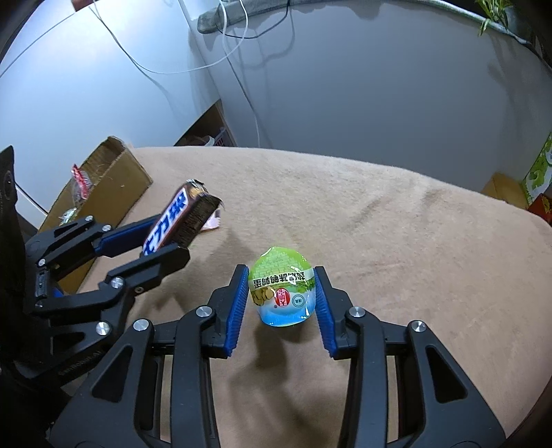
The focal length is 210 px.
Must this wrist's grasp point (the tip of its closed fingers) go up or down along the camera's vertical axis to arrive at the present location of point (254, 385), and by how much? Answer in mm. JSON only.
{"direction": "down", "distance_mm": 77}

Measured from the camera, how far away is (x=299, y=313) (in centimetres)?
10.4

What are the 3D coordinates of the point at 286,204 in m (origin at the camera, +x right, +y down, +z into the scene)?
(0.008, -0.011, 0.181)

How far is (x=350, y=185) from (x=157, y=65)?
57.7 cm

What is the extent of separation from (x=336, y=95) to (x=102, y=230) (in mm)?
583

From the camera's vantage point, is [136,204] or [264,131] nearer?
[136,204]

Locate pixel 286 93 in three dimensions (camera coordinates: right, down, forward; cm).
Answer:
(2.7, -36.6, 54.7)

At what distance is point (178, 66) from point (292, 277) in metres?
0.649

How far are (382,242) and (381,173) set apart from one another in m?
0.069

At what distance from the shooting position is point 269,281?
0.362ft

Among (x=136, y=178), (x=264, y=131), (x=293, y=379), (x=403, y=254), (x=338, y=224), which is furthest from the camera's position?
(x=264, y=131)

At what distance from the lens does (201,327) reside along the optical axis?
0.069 metres

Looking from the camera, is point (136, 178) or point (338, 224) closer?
point (338, 224)

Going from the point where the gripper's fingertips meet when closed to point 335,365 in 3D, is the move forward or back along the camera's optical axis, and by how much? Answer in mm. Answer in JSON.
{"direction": "back", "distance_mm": 21}

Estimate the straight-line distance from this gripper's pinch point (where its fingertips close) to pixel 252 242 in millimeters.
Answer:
49

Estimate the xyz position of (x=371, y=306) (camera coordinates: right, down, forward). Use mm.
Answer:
(63, 59, 123)

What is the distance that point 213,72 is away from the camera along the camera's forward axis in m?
0.557

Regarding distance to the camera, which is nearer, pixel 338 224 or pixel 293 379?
pixel 293 379

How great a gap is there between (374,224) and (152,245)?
0.159 m

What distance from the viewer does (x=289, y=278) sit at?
0.110 meters

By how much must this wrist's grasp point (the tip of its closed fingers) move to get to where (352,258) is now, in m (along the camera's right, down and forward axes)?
(0.052, -0.007, 0.015)

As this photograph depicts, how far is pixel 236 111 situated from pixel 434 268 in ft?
2.427

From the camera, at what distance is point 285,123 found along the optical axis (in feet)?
2.134

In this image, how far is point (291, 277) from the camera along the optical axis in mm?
110

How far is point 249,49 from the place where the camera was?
0.452m

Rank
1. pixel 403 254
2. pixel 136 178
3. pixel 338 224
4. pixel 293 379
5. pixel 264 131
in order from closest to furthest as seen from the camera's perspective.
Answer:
pixel 293 379 < pixel 403 254 < pixel 338 224 < pixel 136 178 < pixel 264 131

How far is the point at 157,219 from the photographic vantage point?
0.126 m
